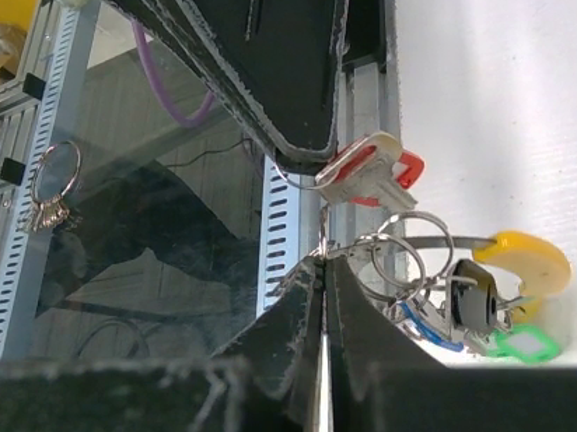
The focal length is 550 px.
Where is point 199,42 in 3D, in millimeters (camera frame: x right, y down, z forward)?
(-22, -44, 139)

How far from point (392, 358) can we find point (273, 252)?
0.360 metres

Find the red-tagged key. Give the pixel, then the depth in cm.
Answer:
(369, 171), 13.8 cm

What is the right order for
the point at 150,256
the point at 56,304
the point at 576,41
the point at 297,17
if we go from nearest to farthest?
the point at 297,17
the point at 576,41
the point at 150,256
the point at 56,304

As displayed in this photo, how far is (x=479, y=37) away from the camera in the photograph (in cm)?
39.3

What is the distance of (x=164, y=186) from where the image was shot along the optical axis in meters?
0.542

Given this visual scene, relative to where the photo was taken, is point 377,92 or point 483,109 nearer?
point 483,109

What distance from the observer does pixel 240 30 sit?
138 millimetres

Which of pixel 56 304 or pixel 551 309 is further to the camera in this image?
pixel 56 304

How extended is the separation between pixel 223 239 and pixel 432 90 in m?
0.213

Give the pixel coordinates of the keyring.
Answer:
(528, 259)

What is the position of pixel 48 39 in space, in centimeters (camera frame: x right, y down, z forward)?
(-33.6, -24.8, 78.1)

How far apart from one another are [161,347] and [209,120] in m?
0.216

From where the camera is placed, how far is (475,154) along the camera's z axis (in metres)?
0.366

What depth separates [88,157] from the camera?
0.634m

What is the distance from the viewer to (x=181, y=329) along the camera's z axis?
1.536ft

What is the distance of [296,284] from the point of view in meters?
0.120

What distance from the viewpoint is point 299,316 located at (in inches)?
3.91

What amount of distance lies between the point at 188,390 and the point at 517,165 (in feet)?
1.156
